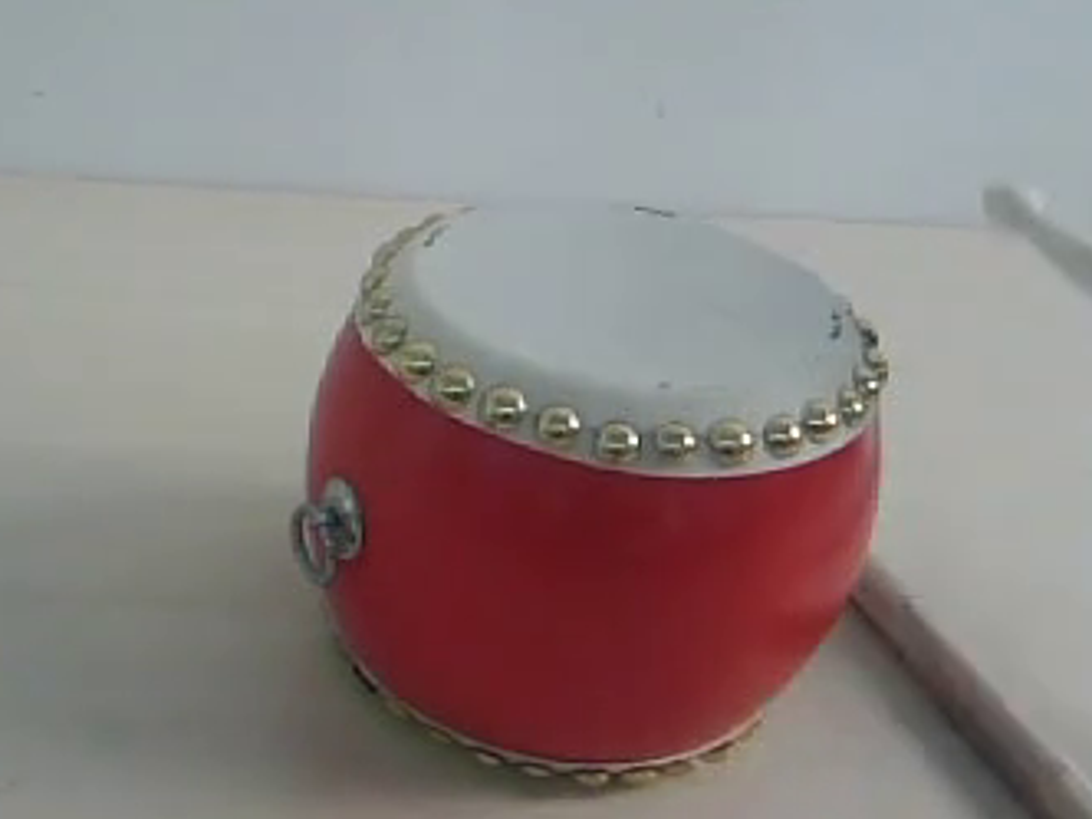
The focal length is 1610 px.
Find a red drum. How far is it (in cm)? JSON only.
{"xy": [583, 527], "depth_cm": 34.5}
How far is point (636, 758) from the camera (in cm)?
38.7
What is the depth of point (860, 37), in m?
0.675
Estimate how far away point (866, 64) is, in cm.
68.3
